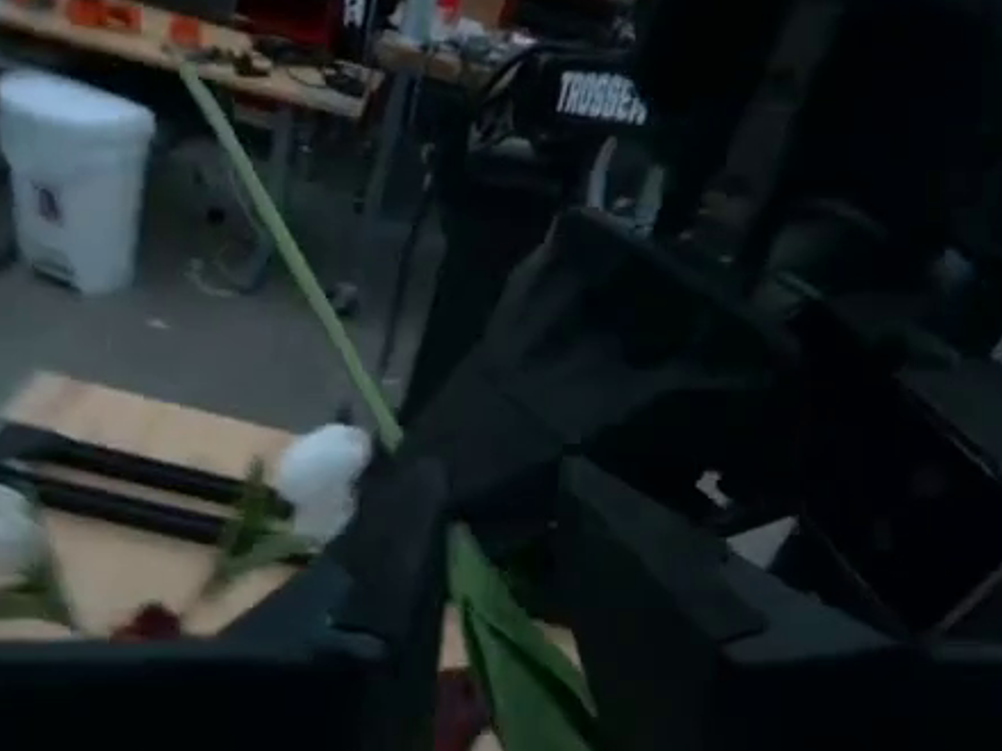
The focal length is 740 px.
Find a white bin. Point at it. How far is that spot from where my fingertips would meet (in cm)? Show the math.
Where the fingertips would meet: at (508, 497), depth ≈ 11.0 cm
White bin: at (74, 130), depth ≈ 216.6 cm
Ahead = object depth - fingertip depth = 216.6 - 11.0 = 205.6 cm
Right of the fingertips ≈ -109.1 cm
Down from the fingertips ≈ -72.3 cm
Distance = √(ahead² + right² + down²) = √(205.6² + (-109.1)² + (-72.3)²) = 243.7 cm
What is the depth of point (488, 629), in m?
0.123
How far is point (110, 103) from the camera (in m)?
2.267
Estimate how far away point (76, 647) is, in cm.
3.5
